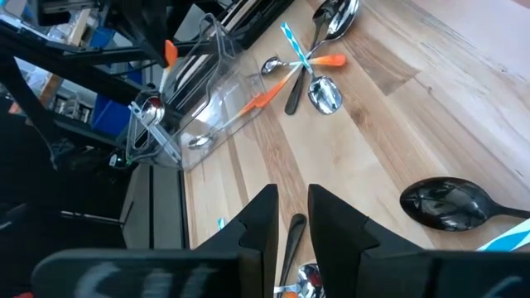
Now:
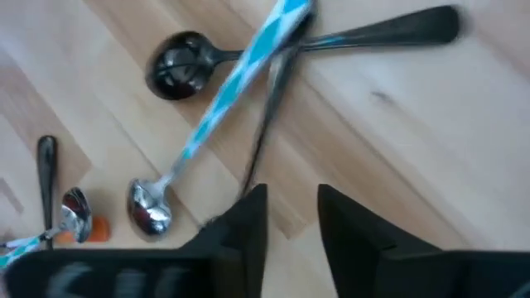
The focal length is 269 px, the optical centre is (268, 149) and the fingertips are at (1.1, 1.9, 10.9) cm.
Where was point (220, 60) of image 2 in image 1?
[497, 213]
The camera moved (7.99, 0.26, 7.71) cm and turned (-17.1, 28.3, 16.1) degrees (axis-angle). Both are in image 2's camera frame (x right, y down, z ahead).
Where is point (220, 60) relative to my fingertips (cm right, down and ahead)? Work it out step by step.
Same point in image 1: (497, 213)
Lens distortion: small
Corrected for the turn = (497, 213) rotated by (17.1, -28.3, -16.1) degrees = (323, 91)
Disparity in x = 323 − 220 = 103 px
Pixels from centre = 323 − 268 = 55 px
Depth = (focal length × move right − pixels from centre × move ahead) / disparity = (269 × 7.99 − 55 × 7.71) / 103 = (2149.31 − 424.05) / 103 = 1725.26 / 103 = 16.8 cm
Right of the camera = (x − centre x) × depth / focal length = (220 − 268) × 16.8 / 269 = -3.0 cm
Down from the camera = (y − centre y) × depth / focal length = (60 − 149) × 16.8 / 269 = -5.6 cm
From the fingertips = (right, down, depth) − fingertips = (-3.0, -5.6, 16.8) − (1.1, 1.9, 10.9) = (-4.1, -7.5, 5.9) cm
If I closed now, would that point be between the fingertips? no
